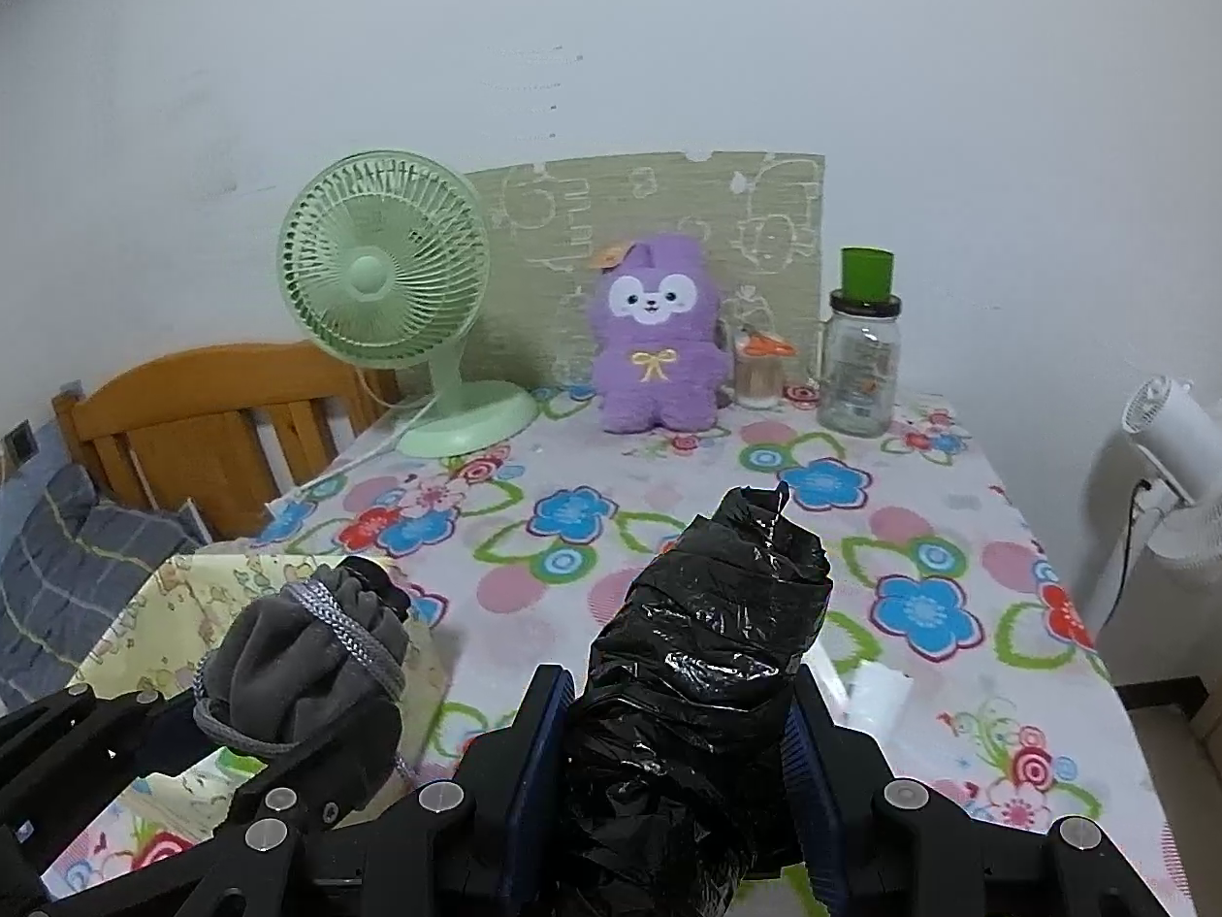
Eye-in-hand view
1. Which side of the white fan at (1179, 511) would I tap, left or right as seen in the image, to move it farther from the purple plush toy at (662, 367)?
Left.
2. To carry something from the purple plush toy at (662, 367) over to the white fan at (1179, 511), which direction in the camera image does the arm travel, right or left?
Right.
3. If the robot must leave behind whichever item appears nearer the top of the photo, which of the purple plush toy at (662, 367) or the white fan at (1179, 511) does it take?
The white fan.
